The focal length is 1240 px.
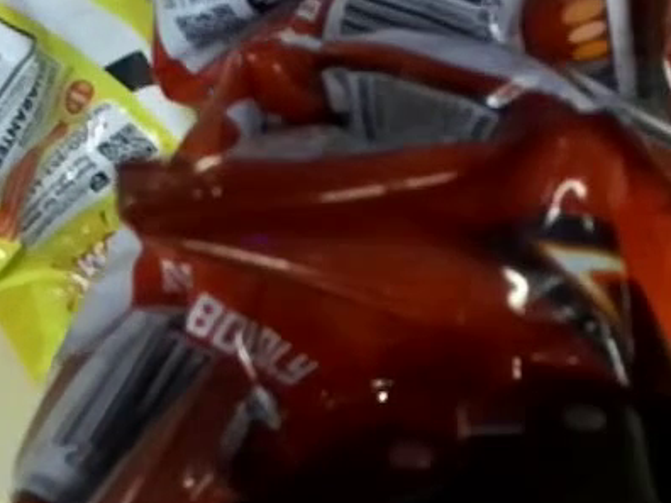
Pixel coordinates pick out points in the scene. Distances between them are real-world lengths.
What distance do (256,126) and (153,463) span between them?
0.147 ft

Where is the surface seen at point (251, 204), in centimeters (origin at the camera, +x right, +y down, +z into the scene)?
(-1.0, -0.5, 14.3)

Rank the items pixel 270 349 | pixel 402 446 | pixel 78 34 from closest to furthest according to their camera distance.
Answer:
pixel 402 446 → pixel 270 349 → pixel 78 34

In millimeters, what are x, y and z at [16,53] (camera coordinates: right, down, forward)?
(-62, -38, 241)

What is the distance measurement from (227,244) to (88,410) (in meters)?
0.03

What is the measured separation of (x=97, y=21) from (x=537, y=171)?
126mm

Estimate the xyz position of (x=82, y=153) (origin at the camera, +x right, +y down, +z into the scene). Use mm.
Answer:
(-53, -20, 259)

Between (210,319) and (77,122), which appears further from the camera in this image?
(77,122)

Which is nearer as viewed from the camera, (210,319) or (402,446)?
(402,446)

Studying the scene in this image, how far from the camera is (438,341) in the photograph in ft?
0.45

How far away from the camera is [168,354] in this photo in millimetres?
144

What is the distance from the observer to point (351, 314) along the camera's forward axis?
0.453 feet

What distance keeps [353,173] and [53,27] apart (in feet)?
0.38

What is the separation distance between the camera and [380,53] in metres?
0.16

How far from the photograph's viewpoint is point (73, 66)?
9.73 inches

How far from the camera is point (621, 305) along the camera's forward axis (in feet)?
0.47

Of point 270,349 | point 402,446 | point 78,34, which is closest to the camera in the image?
point 402,446

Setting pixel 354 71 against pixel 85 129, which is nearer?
pixel 354 71

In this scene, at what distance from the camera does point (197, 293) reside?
143mm

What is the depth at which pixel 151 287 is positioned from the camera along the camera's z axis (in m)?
0.15

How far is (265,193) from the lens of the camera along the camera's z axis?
0.473ft
